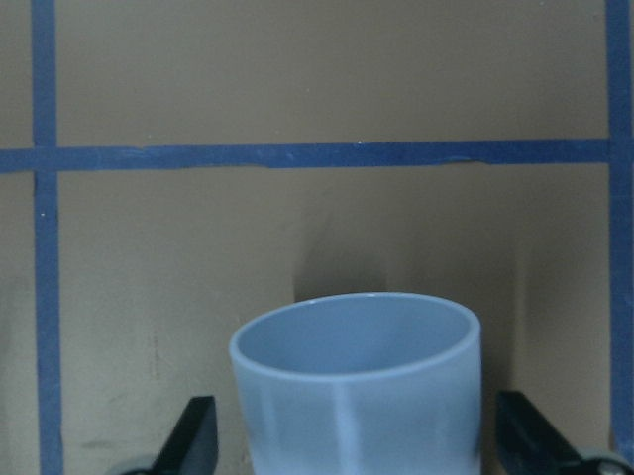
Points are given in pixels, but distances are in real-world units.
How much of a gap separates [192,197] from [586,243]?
164 millimetres

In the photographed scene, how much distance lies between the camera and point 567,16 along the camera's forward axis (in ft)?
0.611

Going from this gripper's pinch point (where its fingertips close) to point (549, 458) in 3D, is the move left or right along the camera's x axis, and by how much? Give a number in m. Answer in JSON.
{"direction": "right", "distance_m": 0.044}

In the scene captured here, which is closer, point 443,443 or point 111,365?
point 443,443

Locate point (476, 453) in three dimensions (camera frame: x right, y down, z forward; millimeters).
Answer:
(48, 69, 143)

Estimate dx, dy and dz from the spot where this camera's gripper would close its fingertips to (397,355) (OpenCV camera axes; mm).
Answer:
(17, -14, 13)

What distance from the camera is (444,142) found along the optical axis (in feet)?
0.618

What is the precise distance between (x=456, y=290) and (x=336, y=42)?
0.114 m

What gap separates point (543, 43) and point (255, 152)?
0.414 feet

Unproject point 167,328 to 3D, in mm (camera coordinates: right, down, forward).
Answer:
(-65, 39, 191)

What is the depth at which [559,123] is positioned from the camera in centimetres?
18.7

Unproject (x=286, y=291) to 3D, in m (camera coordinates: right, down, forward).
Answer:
(-0.015, 0.024, 0.190)

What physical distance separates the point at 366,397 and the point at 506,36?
15.4 centimetres

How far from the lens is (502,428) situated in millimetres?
141

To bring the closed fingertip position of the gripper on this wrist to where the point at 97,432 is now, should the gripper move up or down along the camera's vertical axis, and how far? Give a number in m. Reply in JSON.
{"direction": "down", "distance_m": 0.024}

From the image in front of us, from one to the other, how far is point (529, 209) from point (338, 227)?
79 mm

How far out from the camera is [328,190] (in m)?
0.189

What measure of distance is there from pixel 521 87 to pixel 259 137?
110mm

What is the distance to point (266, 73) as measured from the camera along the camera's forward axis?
18.8 centimetres

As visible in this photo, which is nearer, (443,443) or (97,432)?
(443,443)

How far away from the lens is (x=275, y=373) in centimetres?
12.7

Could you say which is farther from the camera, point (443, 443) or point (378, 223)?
point (378, 223)

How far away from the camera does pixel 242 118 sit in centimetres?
18.9

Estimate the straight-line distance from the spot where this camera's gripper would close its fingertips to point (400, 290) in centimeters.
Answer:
5.2

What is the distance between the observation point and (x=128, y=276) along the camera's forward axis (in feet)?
0.625
